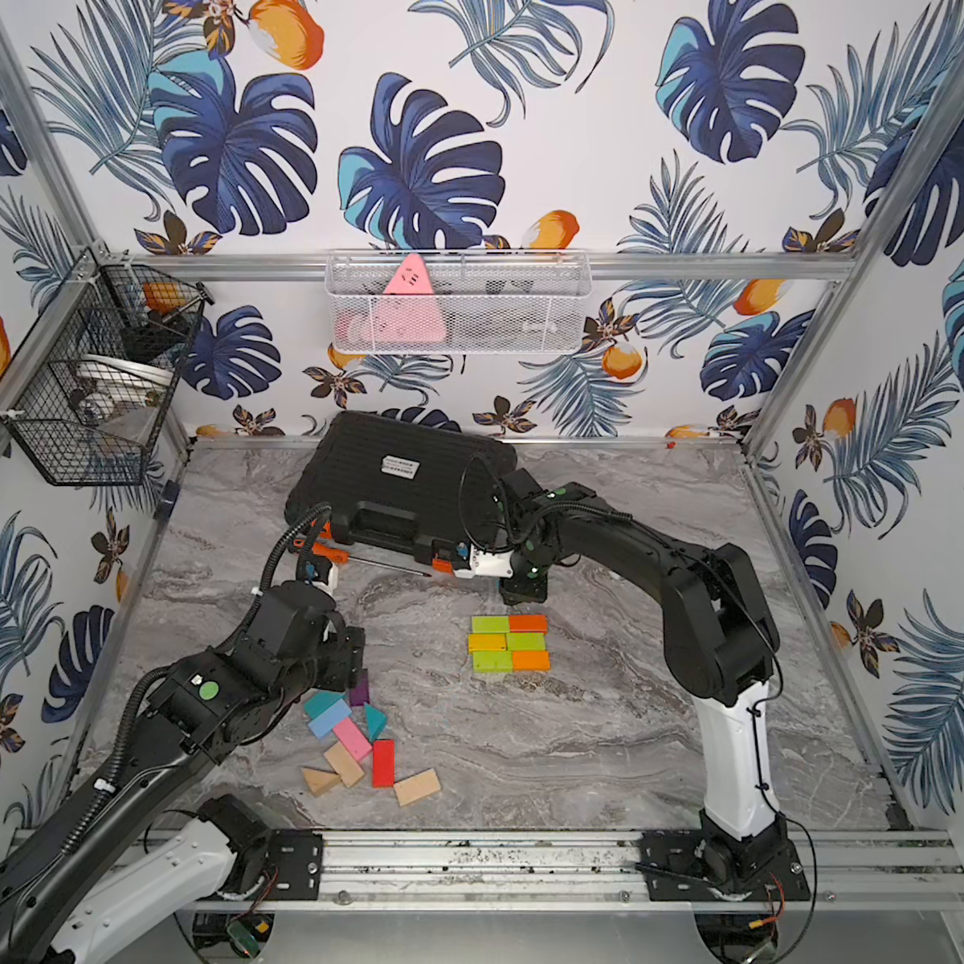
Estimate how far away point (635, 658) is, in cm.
94.4
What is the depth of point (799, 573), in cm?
110.2
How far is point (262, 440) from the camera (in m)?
1.292
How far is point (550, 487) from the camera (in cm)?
117.4
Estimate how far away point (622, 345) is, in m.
1.096
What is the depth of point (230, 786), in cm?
82.9
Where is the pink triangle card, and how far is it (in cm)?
(408, 304), 94.0 cm
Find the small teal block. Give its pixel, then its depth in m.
(376, 723), 0.861 m
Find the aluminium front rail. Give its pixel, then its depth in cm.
(364, 870), 77.1 cm
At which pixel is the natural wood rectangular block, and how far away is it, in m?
(409, 789), 0.815 m
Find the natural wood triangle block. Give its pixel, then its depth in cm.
(318, 780), 81.1 cm
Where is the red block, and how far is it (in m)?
(384, 750), 0.861 m
